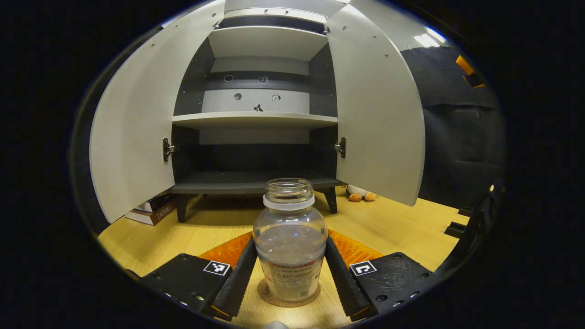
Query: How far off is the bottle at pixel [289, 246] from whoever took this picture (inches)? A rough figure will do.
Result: I'd say 4 inches.
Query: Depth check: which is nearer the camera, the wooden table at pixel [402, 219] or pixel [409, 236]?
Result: Should be pixel [409, 236].
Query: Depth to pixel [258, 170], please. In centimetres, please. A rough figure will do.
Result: It's 53 centimetres away.
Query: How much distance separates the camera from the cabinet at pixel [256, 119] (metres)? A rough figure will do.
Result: Maybe 0.33 metres.
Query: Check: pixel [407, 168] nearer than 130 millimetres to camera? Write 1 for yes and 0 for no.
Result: 0
